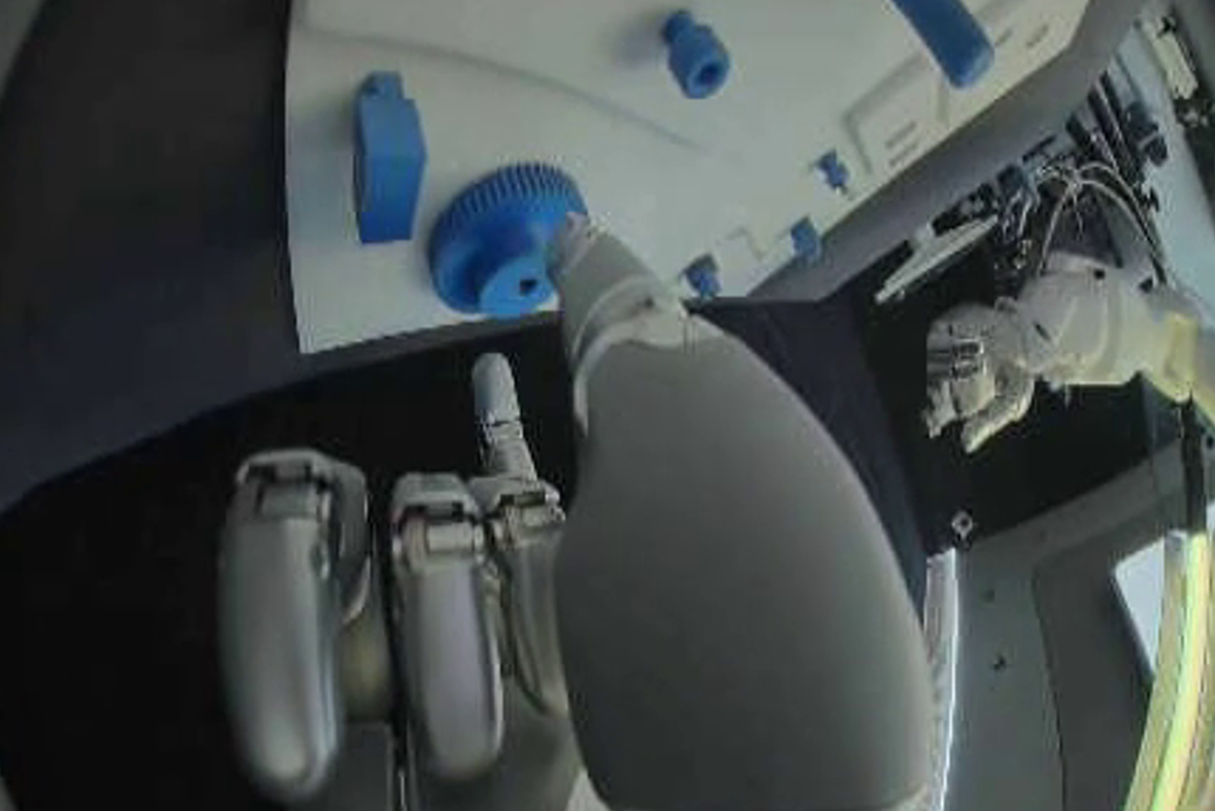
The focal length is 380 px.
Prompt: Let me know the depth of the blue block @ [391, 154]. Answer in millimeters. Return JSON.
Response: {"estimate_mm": 56}

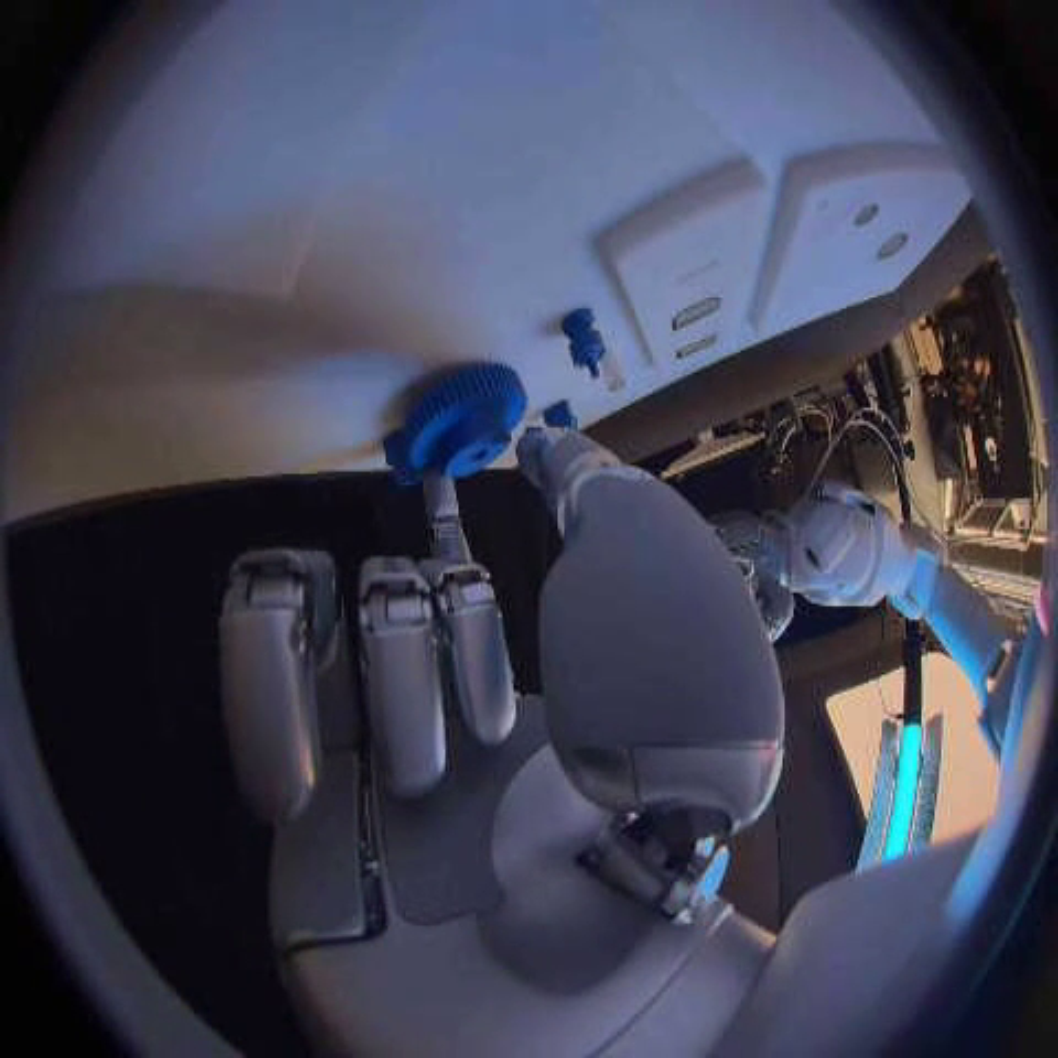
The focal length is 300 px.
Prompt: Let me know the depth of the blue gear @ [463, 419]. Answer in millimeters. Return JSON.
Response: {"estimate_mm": 125}

